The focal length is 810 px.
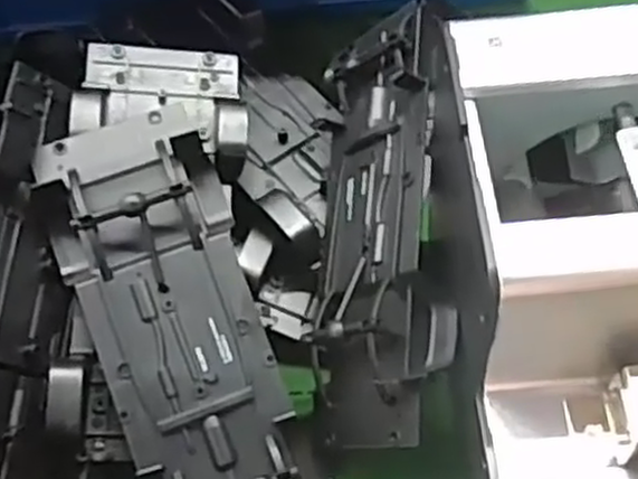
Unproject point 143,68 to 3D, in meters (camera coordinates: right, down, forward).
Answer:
(-0.086, -0.083, 0.400)

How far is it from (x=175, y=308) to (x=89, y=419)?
61 millimetres

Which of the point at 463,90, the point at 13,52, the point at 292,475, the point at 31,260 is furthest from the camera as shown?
the point at 13,52

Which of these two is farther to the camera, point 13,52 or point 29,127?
point 13,52

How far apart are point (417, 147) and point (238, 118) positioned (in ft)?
0.31

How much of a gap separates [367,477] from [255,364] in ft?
0.23

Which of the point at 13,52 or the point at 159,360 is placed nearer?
the point at 159,360

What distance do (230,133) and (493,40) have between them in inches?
5.39

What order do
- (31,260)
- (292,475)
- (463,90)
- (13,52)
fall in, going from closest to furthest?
1. (463,90)
2. (292,475)
3. (31,260)
4. (13,52)

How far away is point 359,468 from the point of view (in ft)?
1.16

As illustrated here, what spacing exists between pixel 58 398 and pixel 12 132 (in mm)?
118

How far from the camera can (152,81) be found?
39.9 cm

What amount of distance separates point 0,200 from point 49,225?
23 millimetres

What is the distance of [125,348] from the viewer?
33.9cm

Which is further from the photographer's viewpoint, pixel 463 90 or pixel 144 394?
pixel 144 394

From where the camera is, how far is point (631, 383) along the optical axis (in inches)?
10.19

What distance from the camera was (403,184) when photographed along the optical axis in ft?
1.10

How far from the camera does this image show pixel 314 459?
35.7 centimetres

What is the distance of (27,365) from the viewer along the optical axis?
1.141 feet

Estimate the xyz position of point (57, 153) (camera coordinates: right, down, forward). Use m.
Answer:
(-0.117, -0.038, 0.365)

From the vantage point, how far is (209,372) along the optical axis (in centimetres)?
34.1

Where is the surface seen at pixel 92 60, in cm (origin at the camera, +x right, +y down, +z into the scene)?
(-10.9, -8.6, 39.5)

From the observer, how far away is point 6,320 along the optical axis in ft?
1.14
